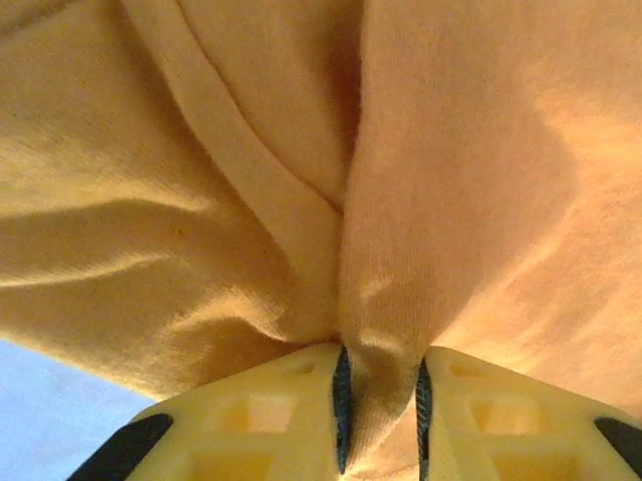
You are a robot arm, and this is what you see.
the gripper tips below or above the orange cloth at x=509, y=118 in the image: below
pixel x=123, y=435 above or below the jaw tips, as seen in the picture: below
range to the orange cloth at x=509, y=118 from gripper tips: 5.5 centimeters
